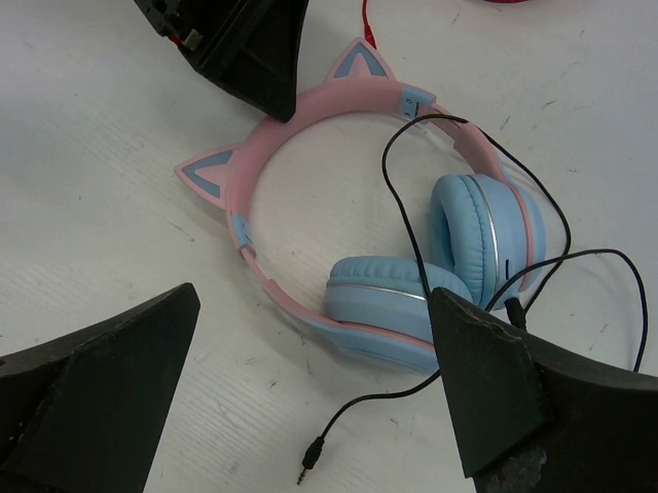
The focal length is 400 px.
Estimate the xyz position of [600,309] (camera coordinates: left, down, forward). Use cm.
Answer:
(-19.4, 4.1, 28.5)

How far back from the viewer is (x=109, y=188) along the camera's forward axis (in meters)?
0.293

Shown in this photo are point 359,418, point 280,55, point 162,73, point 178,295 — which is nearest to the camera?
point 178,295

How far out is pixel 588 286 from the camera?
0.288m

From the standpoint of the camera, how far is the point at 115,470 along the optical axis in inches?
3.76

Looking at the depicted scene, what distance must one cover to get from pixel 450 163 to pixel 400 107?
0.057 meters

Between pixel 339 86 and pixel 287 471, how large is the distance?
0.264 metres

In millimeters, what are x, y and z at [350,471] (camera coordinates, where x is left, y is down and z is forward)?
(-13, 140, 254)

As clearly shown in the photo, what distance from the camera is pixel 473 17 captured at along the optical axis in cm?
33.9

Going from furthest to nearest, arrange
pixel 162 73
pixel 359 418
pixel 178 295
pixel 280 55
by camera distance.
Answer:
pixel 162 73 > pixel 359 418 > pixel 280 55 > pixel 178 295

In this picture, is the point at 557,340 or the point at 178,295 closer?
the point at 178,295

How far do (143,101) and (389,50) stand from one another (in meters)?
0.200

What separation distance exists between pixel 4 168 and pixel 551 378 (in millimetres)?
367

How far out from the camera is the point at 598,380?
0.218ft

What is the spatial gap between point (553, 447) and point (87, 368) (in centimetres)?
9.2

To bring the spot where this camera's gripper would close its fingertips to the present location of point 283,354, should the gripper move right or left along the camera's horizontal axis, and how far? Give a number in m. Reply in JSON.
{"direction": "left", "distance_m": 0.025}

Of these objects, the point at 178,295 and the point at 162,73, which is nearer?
the point at 178,295

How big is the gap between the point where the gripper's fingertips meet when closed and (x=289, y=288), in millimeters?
133

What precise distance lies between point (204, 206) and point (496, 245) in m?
0.199

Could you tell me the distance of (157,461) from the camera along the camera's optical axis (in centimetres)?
25.1

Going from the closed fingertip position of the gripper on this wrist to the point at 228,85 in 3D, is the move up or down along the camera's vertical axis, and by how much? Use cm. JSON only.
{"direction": "up", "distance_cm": 11.0}

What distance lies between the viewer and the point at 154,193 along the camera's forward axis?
29.3 centimetres

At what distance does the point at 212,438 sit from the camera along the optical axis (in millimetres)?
256

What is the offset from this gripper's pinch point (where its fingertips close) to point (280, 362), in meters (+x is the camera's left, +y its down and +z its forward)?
(0.026, 0.056, 0.119)

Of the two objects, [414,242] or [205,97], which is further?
[205,97]

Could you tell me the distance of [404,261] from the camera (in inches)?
8.37

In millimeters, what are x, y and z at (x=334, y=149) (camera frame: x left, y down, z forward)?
(-4, -79, 306)
